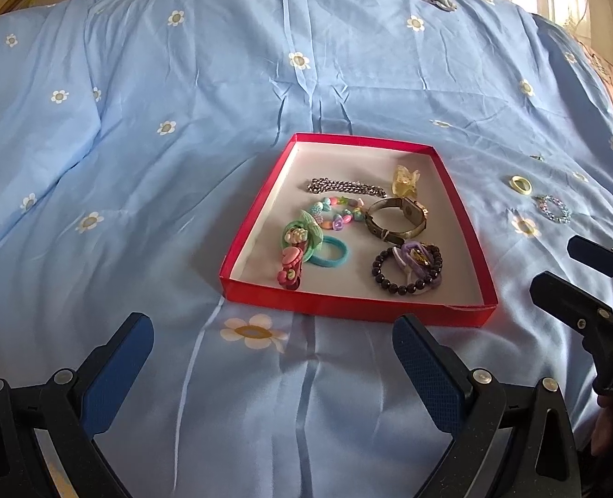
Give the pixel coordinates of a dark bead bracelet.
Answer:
(406, 270)

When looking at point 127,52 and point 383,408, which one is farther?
point 127,52

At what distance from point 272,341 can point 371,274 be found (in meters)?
0.100

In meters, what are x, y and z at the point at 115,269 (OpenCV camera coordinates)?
(-0.202, 0.025, 0.256)

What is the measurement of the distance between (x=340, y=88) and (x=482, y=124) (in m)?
0.319

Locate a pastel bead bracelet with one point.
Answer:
(334,208)

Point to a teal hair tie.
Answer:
(329, 254)

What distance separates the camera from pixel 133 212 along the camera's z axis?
333 mm

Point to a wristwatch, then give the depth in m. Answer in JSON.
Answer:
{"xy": [397, 217], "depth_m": 0.290}

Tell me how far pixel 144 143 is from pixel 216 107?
172mm

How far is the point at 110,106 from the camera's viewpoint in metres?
0.544

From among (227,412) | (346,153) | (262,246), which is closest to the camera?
(227,412)

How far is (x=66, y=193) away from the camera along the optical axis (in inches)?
15.38

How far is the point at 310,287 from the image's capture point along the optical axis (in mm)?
225

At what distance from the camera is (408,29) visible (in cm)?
49.7

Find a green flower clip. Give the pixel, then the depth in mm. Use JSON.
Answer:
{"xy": [302, 233], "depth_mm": 243}

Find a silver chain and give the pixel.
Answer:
(343, 187)

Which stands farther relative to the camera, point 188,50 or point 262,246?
point 188,50

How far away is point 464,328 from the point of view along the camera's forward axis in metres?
0.185

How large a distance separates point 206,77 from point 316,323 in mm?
583

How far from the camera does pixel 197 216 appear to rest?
11.00 inches

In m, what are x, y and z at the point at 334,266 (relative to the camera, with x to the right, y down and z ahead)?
(0.024, 0.014, 0.242)

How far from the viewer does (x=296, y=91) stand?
1.736 feet
